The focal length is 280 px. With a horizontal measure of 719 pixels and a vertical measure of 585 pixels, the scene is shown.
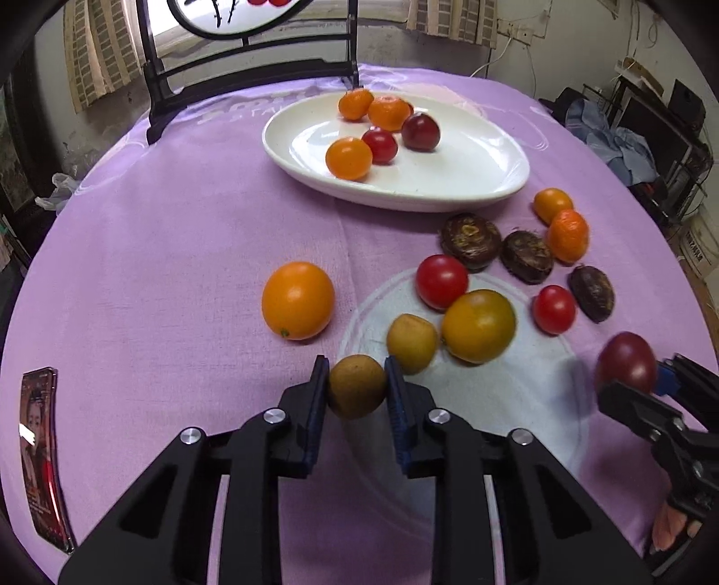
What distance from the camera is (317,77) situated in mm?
350

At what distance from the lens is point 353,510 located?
0.099m

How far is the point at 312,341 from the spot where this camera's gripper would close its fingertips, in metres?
0.029

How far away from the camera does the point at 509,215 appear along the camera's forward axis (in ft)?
0.682

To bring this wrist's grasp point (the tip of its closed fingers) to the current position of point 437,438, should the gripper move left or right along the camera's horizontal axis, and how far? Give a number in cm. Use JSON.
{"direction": "right", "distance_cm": 2.5}

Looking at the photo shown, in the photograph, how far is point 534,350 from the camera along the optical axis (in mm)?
143

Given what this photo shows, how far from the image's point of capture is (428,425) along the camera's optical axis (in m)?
0.076

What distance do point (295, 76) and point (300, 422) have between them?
0.486m

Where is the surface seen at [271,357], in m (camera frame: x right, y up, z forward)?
(-0.044, -0.032, 0.140)

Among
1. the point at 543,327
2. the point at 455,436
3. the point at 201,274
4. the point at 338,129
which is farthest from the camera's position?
the point at 338,129

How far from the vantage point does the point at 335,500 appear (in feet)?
0.335

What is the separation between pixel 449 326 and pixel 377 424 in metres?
0.058

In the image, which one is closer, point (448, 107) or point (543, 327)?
point (543, 327)

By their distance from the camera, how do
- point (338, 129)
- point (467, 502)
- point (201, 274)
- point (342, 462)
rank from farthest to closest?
point (338, 129) > point (201, 274) > point (342, 462) > point (467, 502)

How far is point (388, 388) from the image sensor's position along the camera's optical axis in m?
0.106

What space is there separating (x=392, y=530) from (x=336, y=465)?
1.72 inches

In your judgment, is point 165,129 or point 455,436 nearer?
point 455,436

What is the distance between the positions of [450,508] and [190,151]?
37.6cm

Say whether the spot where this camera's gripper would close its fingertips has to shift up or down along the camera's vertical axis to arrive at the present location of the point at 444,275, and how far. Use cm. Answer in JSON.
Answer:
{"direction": "up", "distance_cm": 4.6}

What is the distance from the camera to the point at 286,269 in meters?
0.131

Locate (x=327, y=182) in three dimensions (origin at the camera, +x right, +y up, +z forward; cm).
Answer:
(-1.7, 7.1, 16.2)

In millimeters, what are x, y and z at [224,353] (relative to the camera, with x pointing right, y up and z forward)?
(-73, -32, 139)

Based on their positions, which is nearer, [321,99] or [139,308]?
[139,308]

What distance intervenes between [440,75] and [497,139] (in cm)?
33.7

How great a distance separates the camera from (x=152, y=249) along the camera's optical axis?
17.7cm

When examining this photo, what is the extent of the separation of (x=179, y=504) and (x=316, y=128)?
0.323 metres

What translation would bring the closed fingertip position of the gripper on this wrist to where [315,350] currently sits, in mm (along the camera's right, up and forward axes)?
(-21, 6, 12)
